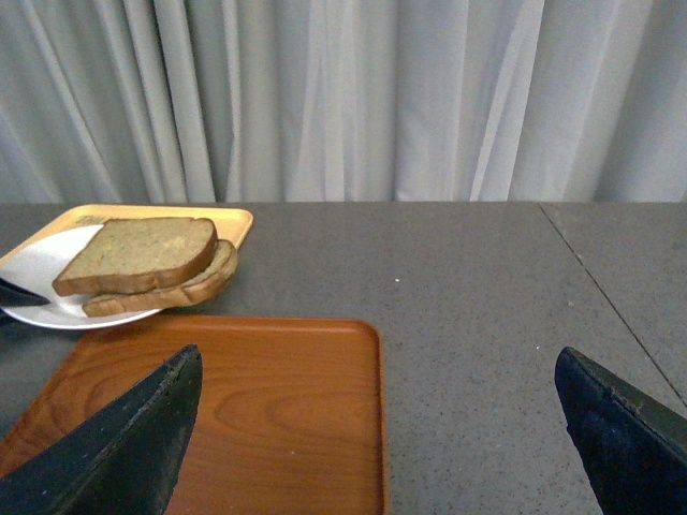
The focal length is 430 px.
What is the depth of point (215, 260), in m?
0.46
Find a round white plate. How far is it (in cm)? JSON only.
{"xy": [32, 268], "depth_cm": 51.4}
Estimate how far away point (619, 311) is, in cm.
47.0
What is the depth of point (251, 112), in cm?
63.6
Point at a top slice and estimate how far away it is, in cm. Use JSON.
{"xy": [140, 254], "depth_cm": 45.0}
